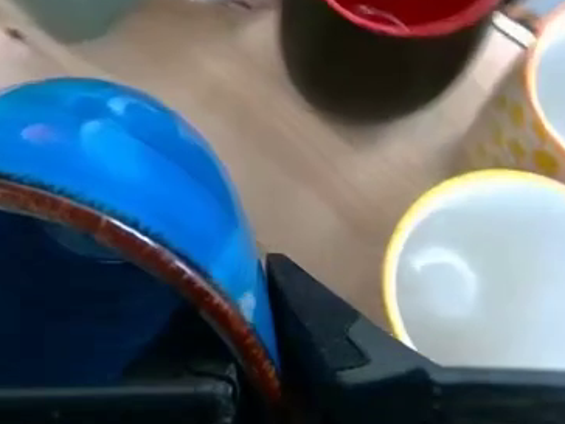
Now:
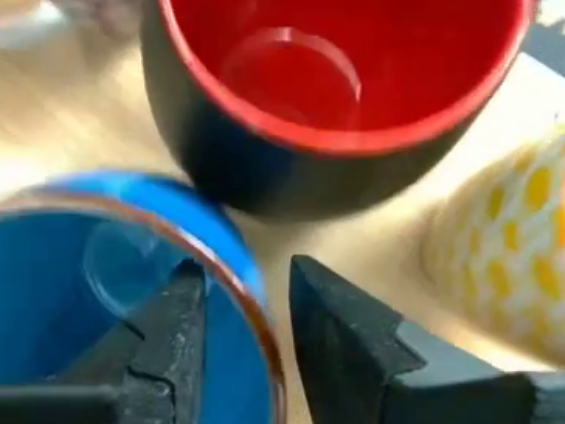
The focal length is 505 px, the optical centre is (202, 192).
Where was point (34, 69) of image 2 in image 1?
[190, 30]
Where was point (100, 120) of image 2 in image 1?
[233, 64]
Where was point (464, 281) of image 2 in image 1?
[481, 153]
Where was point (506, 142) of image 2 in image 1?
hidden
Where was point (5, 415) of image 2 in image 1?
on the gripper
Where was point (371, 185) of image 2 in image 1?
[418, 73]
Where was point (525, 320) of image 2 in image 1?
[511, 154]
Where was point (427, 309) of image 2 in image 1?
hidden
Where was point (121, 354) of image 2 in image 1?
on the gripper
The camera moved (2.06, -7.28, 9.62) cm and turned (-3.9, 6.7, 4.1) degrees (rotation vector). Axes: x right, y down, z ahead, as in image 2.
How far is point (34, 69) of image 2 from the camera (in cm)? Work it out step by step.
Match in image 1: (190, 30)
Lens distortion: small
Without the rotation = (190, 30) rotated by (3.9, -6.7, -4.1) degrees = (116, -7)
Disparity in x = 116 - 34 = 82 px
Pixels from centre = 116 - 202 = -86 px
Depth = (focal length * move right - pixels from centre * move ahead) / disparity = (505 * 2.06 - (-86) * 9.62) / 82 = (1040.3 - (-827.32)) / 82 = 1867.62 / 82 = 22.8 cm
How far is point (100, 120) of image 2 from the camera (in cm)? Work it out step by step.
Match in image 1: (233, 64)
Lens distortion: small
Without the rotation = (233, 64) rotated by (3.9, -6.7, -4.1) degrees = (163, 27)
Disparity in y = 27 - 120 = -93 px
Pixels from centre = 27 - 192 = -165 px
Depth = (focal length * move down - pixels from centre * move ahead) / disparity = (505 * (-7.28) - (-165) * 9.62) / (-93) = (-3676.4 - (-1587.3)) / (-93) = -2089.1 / (-93) = 22.5 cm
